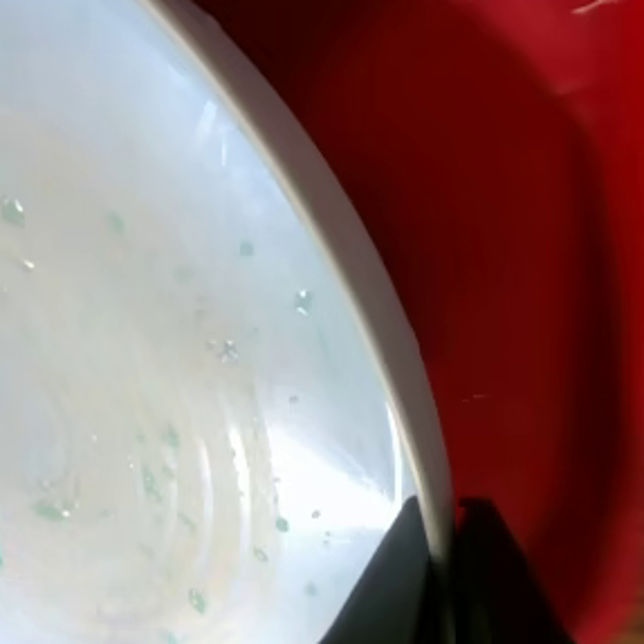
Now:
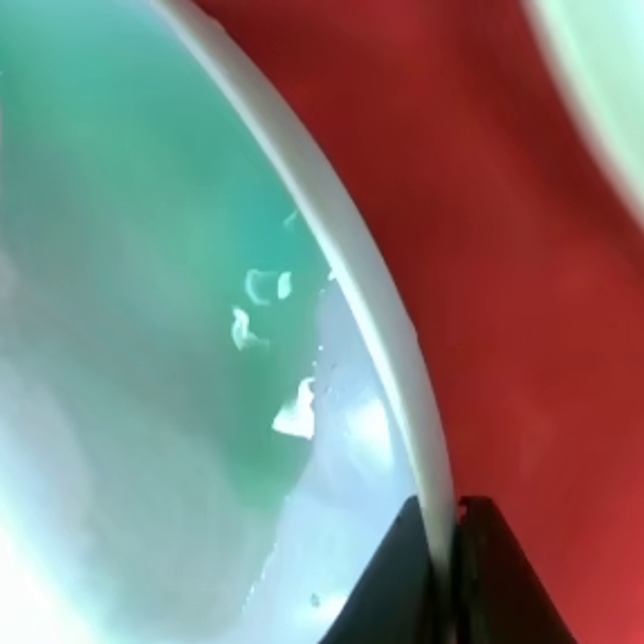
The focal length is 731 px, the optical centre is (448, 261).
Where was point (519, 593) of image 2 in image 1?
on the gripper
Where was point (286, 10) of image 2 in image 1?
out of view
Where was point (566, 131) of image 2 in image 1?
out of view
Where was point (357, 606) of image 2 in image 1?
on the gripper
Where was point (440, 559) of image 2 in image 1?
on the gripper
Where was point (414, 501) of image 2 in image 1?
on the gripper
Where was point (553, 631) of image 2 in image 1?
on the gripper
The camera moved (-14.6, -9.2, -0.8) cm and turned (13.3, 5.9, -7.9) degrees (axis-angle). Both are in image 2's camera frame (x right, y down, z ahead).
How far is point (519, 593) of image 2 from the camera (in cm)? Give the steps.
Same point in image 1: it moves with the camera, so can't triangulate
Depth: about 6.6 cm
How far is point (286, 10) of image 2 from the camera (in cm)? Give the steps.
Same point in image 1: out of view, so can't triangulate
Depth: about 12.1 cm
